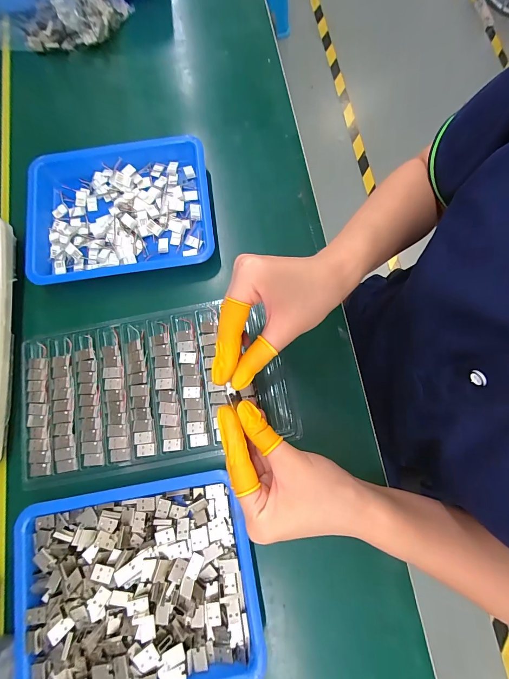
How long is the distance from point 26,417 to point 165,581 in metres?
0.221

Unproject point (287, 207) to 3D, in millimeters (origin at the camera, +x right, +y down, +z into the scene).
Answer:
(42, -166, 380)

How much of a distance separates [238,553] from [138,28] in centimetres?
72.3

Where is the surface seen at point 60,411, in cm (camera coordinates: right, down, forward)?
(-20.9, 7.7, 32.7)

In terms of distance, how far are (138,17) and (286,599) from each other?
79.9 centimetres

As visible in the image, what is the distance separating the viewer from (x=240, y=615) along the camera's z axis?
27.3 centimetres

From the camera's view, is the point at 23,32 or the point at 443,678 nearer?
the point at 23,32

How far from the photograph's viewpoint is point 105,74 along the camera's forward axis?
45.7cm

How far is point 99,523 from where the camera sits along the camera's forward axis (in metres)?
0.288

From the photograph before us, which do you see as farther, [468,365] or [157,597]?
[157,597]

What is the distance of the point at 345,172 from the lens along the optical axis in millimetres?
1534

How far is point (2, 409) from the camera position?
1.026 feet

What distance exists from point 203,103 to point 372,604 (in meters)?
0.622

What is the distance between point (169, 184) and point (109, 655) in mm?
479

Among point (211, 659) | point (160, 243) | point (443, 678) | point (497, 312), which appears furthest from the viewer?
point (443, 678)

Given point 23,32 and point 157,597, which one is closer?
point 157,597

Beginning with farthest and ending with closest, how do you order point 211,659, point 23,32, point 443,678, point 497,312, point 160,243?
point 443,678, point 23,32, point 160,243, point 211,659, point 497,312

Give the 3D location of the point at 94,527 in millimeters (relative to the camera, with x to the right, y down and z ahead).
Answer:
(-151, 177, 287)

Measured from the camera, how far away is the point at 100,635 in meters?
0.259

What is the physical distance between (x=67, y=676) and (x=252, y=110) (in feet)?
2.080

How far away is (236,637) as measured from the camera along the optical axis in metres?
0.268

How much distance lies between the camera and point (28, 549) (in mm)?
286

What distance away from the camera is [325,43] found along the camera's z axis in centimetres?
143.0
